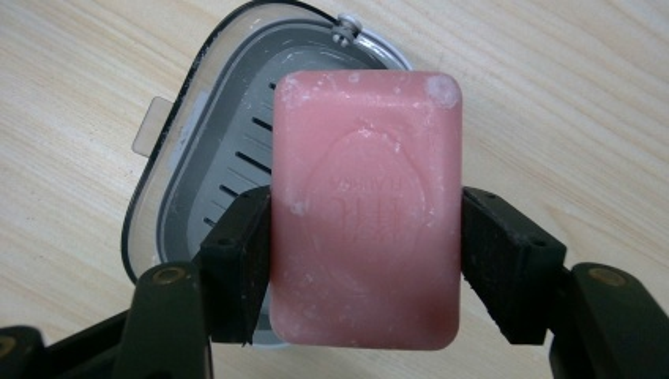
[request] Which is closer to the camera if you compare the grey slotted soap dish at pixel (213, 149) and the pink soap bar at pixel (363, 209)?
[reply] pink soap bar
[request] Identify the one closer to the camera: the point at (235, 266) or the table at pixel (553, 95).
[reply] point at (235, 266)
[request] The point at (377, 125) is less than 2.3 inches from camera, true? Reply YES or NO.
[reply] NO
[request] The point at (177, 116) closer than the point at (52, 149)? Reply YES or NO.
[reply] YES
